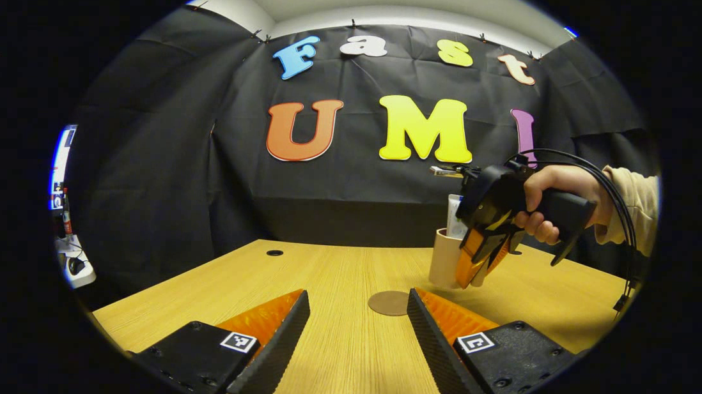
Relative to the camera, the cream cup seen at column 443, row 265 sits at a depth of 27.9 centimeters.
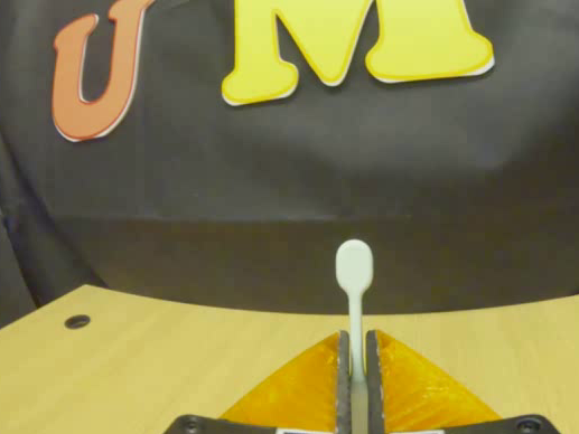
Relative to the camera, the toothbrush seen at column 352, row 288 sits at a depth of 16.6 centimeters.
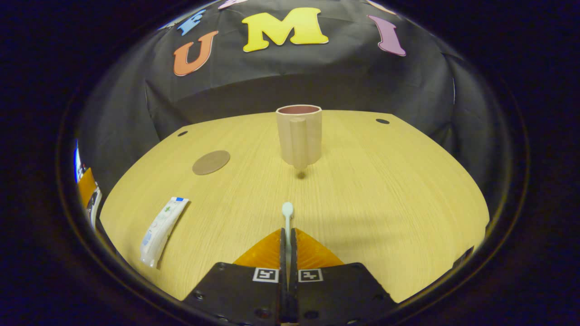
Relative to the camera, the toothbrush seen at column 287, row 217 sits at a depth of 16.2 centimeters.
